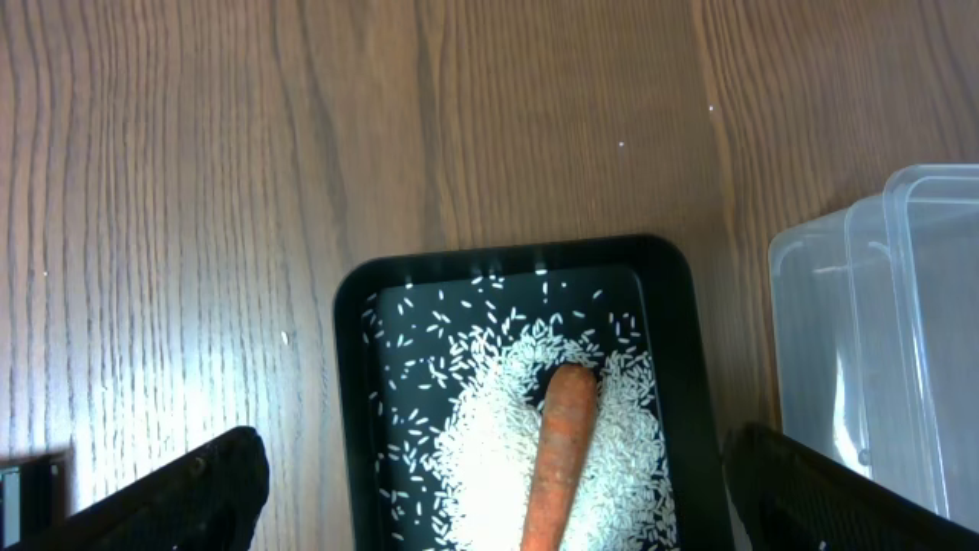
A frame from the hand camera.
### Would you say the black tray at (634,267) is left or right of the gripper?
Right.

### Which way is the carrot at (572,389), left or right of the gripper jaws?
Right.

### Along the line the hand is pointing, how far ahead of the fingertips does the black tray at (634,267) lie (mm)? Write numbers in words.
Two hundred one millimetres.

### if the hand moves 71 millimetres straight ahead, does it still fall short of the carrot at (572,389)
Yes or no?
Yes.

